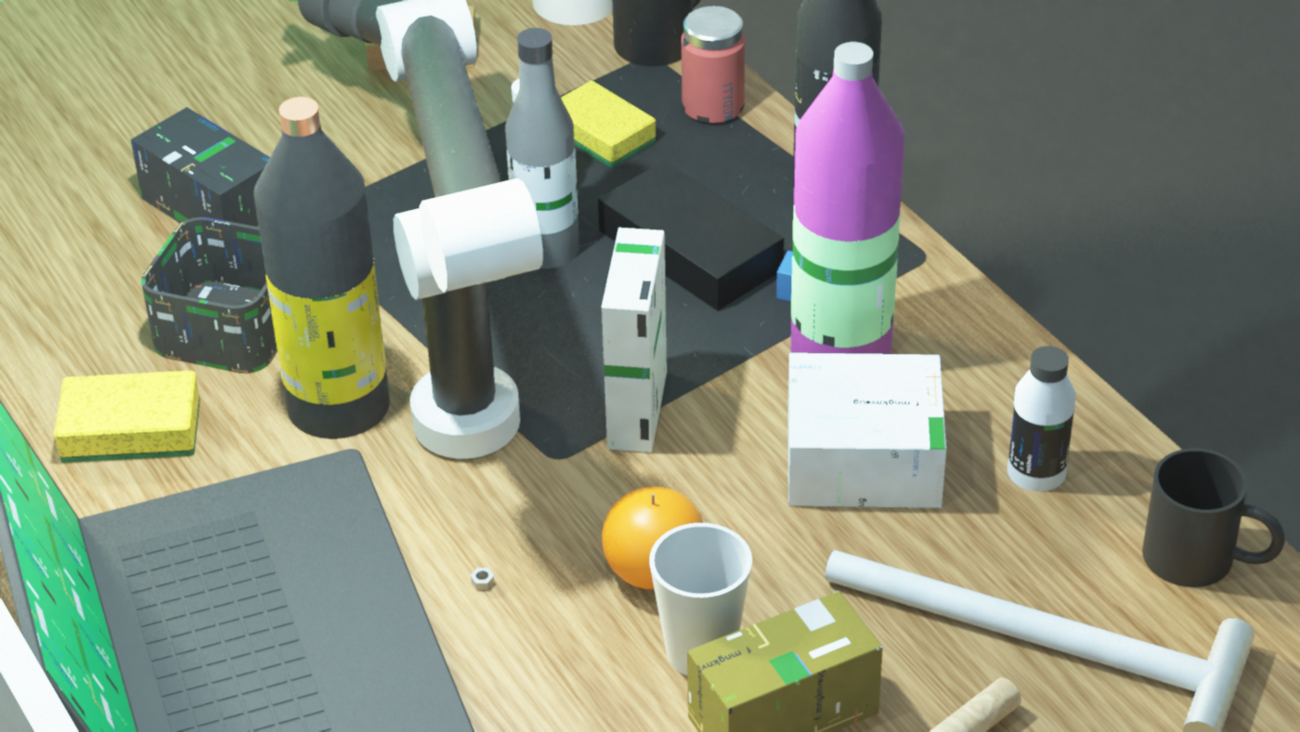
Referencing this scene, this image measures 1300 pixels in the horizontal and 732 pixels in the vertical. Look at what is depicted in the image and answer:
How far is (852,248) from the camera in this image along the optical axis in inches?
82.48

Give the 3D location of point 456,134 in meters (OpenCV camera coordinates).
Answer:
(-0.154, -0.184, 2.028)

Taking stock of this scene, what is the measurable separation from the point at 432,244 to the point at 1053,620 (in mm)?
552

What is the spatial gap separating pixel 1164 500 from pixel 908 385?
0.239 meters

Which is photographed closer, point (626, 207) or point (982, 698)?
point (982, 698)

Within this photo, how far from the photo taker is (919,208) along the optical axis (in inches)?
136.36

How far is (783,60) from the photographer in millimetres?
3726

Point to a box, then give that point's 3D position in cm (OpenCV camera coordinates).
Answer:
(865, 430), at (17.3, 5.2, 205.2)

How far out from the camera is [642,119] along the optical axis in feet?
7.981

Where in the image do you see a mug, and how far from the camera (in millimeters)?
[1201,519], 1960 millimeters

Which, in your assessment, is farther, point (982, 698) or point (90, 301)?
point (90, 301)

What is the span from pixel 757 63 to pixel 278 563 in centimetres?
185.0

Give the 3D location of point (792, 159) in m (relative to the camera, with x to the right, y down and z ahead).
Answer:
(0.135, -0.196, 2.429)

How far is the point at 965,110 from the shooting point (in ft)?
11.905

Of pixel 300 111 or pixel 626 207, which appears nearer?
pixel 300 111

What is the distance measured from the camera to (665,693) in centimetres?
193.8

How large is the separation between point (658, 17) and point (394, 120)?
278mm

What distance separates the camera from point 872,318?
2.153 metres

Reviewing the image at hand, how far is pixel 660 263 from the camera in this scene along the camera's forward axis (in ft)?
6.870
